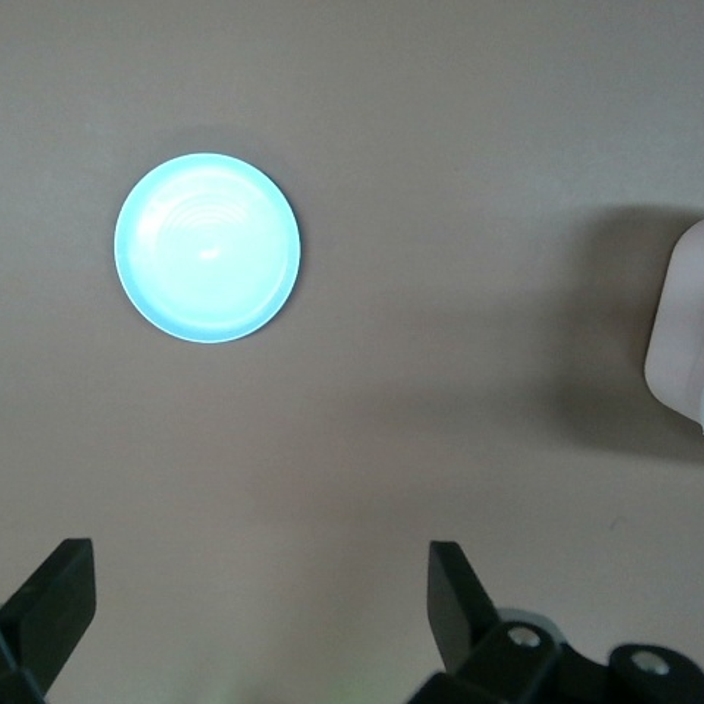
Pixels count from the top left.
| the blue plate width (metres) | 0.185 |
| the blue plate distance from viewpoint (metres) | 0.573 |
